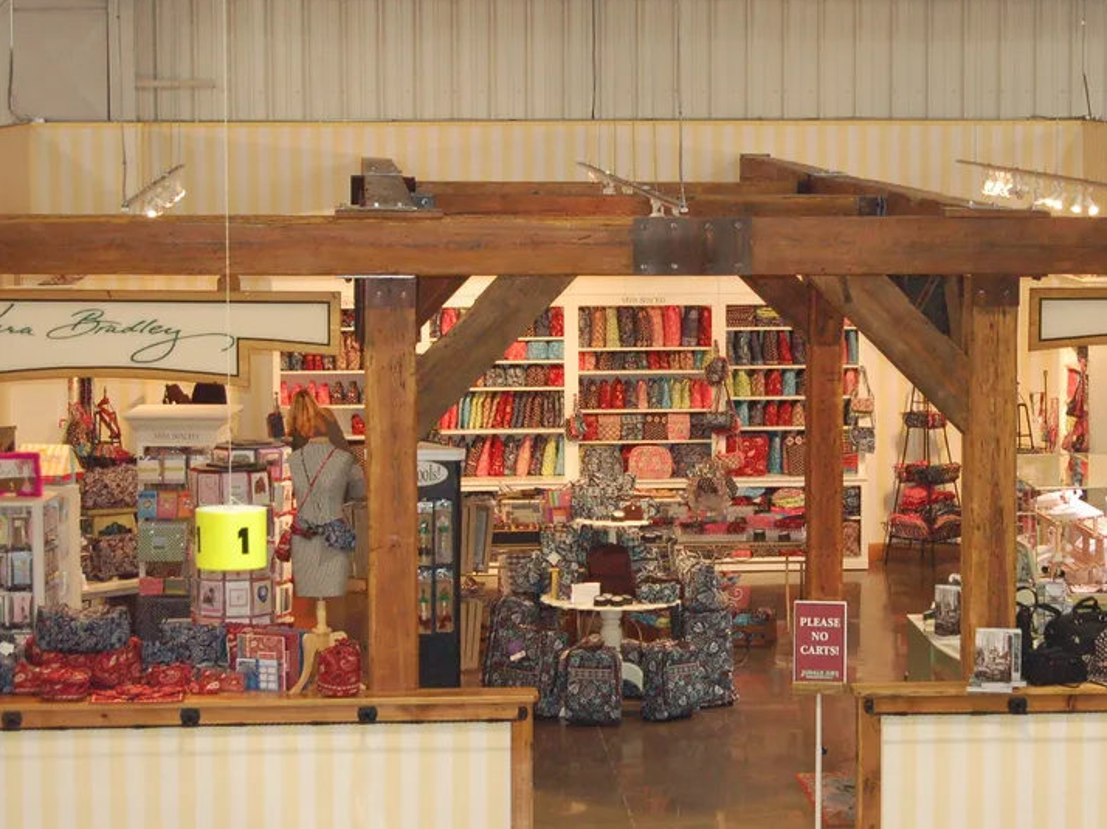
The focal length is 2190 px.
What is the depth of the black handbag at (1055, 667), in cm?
991.4
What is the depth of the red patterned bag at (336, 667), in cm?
982.8
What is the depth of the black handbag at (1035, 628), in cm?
1029.7
